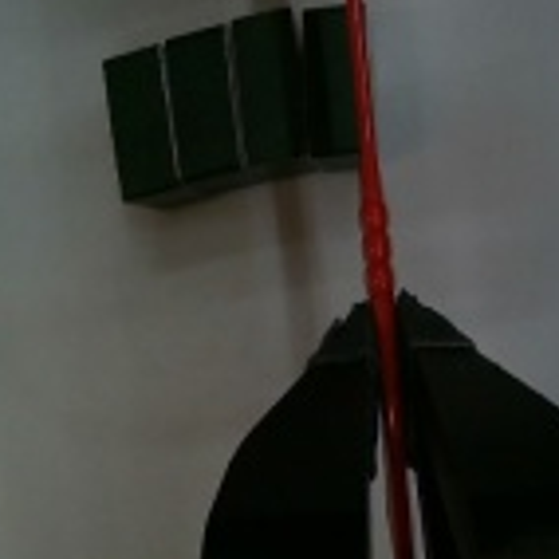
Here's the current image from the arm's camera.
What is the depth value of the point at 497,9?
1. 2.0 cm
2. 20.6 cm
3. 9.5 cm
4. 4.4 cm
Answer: 2
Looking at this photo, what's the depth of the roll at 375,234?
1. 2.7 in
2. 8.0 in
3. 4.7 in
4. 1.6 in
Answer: 3
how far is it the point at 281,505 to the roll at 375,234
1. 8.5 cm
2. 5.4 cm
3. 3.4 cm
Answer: 2
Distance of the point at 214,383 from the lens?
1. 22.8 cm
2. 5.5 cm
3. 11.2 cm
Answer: 1
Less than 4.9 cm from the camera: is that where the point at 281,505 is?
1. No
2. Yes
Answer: 1
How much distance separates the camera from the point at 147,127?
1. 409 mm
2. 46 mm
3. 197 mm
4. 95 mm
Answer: 3
